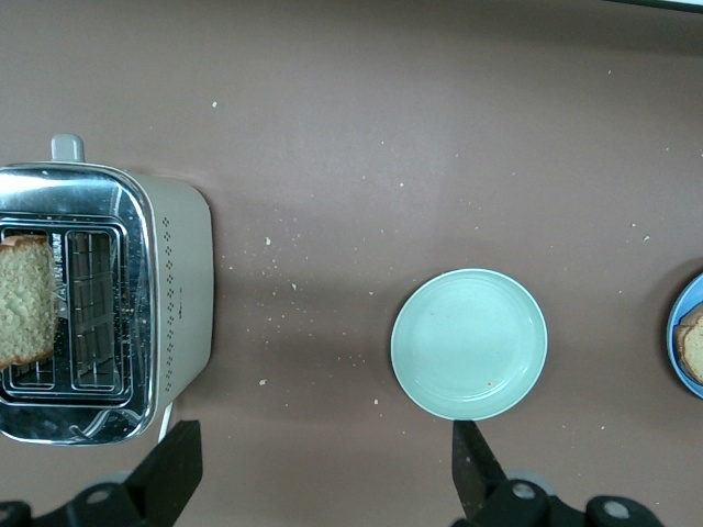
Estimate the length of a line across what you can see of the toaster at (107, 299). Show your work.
Real span ≈ 24.1 cm
Edge pixels: (107, 166), (107, 443)
Span in pixels = 443 - 166 = 277 px
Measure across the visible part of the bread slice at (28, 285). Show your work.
Real span ≈ 10.8 cm
Edge pixels: (28, 235), (28, 362)
Span in pixels = 362 - 235 = 127 px
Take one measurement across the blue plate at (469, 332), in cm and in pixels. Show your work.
Real span ≈ 19.8 cm
Edge pixels: (391, 344), (546, 344)
Span in pixels = 546 - 391 = 155 px
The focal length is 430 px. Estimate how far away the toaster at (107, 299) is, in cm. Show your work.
Distance = focal length × real span / span in pixels = 430 × 24.1 / 277 = 37.4 cm
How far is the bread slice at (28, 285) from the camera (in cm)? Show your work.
Distance = focal length × real span / span in pixels = 430 × 10.8 / 127 = 36.6 cm
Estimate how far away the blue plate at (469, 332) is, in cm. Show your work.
Distance = focal length × real span / span in pixels = 430 × 19.8 / 155 = 54.9 cm
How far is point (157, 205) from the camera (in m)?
0.37
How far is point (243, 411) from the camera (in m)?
0.56
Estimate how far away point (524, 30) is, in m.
0.51
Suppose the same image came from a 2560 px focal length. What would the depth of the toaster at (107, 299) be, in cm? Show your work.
Distance = focal length × real span / span in pixels = 2560 × 24.1 / 277 = 222.7 cm
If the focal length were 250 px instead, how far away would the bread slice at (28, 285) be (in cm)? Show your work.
Distance = focal length × real span / span in pixels = 250 × 10.8 / 127 = 21.3 cm
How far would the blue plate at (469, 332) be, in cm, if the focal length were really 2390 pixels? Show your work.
Distance = focal length × real span / span in pixels = 2390 × 19.8 / 155 = 305.3 cm
